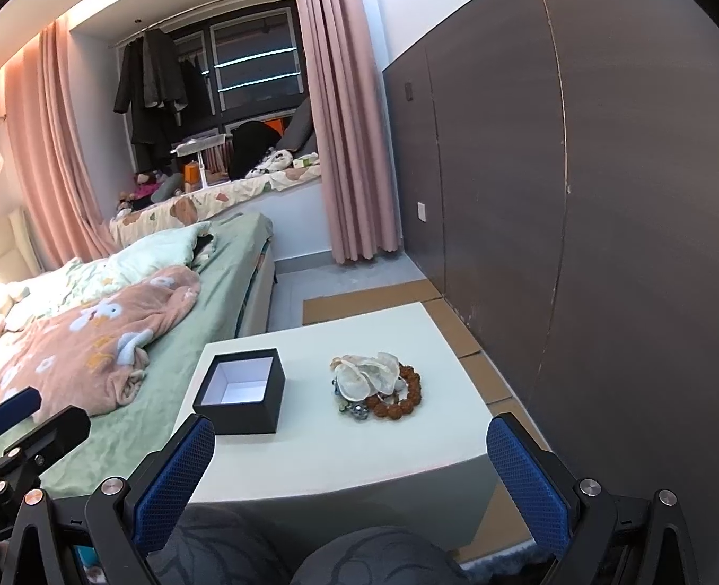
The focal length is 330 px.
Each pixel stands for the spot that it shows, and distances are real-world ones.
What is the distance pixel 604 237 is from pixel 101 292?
1.425 metres

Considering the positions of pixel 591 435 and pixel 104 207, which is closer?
pixel 591 435

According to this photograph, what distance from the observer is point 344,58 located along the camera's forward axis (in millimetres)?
1446

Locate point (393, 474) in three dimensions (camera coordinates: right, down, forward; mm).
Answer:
(37, 191, 307)

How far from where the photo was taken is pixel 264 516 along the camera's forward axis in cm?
30.0

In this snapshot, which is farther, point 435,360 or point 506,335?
point 506,335

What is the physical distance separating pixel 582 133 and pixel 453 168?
0.671 metres

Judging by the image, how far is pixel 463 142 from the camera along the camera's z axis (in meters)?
0.989

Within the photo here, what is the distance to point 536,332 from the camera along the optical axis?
78.5 centimetres

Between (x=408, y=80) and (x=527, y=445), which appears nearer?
(x=527, y=445)

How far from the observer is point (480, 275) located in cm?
108.5

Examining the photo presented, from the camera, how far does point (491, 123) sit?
79.2 centimetres

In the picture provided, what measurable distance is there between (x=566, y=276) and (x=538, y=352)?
249 mm

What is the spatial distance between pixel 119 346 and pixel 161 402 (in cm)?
18.1

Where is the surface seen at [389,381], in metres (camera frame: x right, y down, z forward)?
(0.038, 0.110, 0.394)

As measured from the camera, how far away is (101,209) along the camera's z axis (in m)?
1.719

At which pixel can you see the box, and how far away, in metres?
(242, 391), 0.464 metres

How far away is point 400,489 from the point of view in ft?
1.013
